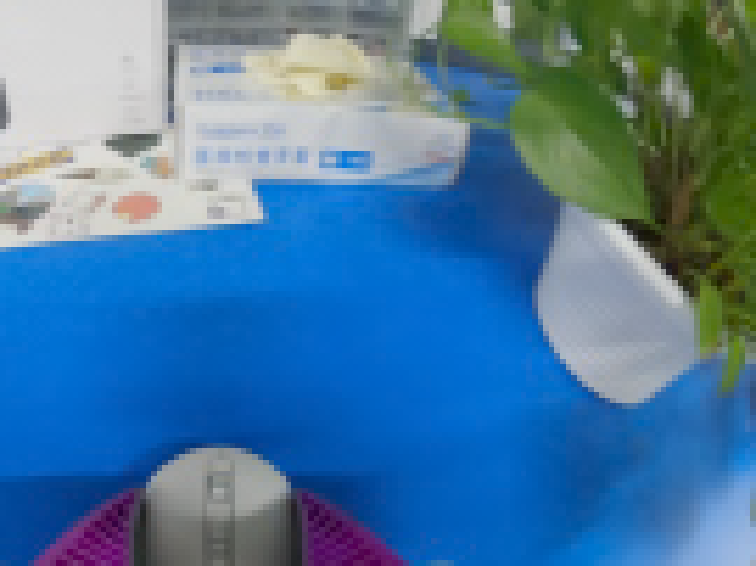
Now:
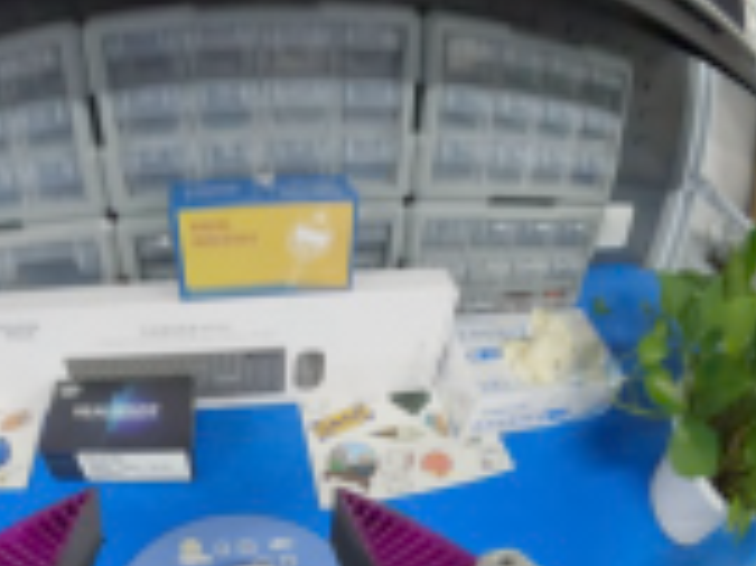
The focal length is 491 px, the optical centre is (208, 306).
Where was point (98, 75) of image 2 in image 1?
out of view
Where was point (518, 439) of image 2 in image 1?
[281, 190]
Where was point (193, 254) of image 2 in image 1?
out of view
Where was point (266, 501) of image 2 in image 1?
out of view
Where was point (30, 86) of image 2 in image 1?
out of view
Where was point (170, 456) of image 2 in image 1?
out of view
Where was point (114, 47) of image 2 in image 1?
out of view
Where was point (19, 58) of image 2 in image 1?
out of view
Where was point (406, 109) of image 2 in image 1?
out of view
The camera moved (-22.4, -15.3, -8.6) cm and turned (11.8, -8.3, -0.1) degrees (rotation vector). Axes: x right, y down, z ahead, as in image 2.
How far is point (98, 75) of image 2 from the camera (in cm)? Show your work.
Same point in image 1: out of view, so can't triangulate
Depth ≈ 37.2 cm
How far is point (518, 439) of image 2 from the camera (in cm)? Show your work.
Same point in image 1: (281, 190)
Lens distortion: too large to triangulate
Depth ≈ 43.0 cm
